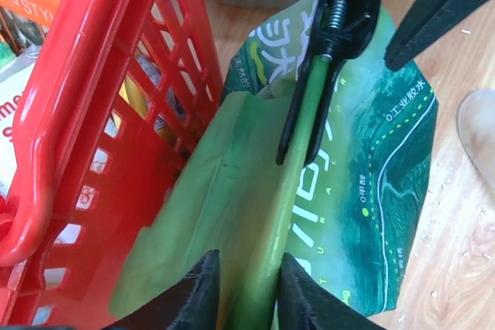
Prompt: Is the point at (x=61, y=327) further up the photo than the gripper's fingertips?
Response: no

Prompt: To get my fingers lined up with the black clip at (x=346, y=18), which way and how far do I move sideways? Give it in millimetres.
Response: right 34 millimetres

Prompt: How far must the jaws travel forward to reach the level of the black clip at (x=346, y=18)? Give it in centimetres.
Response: roughly 5.4 centimetres

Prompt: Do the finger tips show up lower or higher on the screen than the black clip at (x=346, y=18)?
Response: lower

